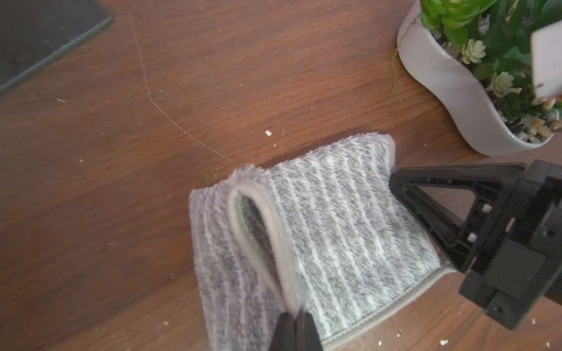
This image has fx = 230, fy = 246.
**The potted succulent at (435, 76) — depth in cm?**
20.4 cm

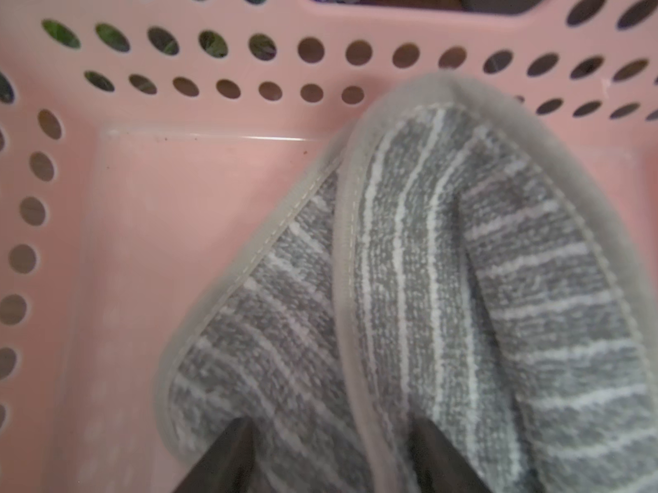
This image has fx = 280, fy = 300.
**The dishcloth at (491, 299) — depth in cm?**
9.2 cm

